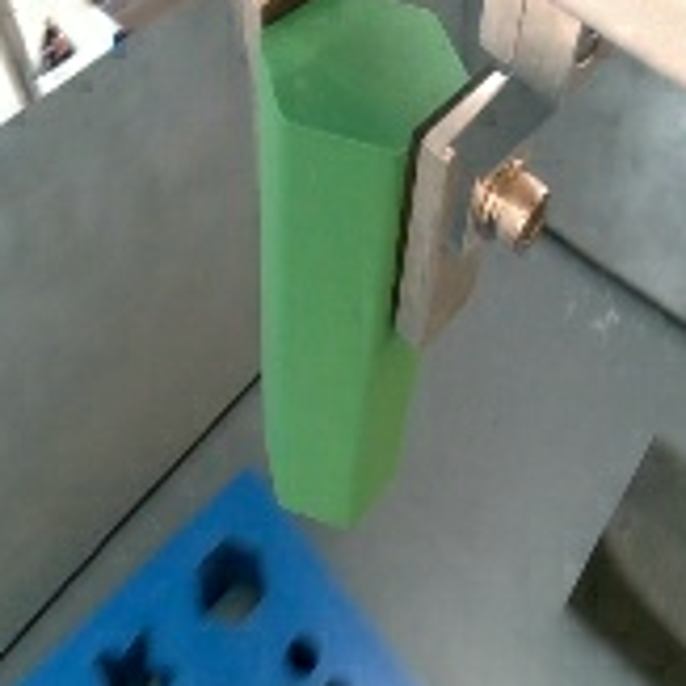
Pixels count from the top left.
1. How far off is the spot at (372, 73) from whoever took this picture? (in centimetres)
12.8 centimeters
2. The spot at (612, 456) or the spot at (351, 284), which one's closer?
the spot at (351, 284)
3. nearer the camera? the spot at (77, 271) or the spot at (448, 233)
the spot at (448, 233)
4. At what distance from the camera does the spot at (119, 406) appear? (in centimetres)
45.6 centimeters
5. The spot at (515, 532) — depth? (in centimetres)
46.0 centimeters
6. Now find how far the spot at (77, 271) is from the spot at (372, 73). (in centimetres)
36.1 centimeters
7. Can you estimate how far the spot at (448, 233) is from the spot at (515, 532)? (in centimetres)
36.9 centimeters
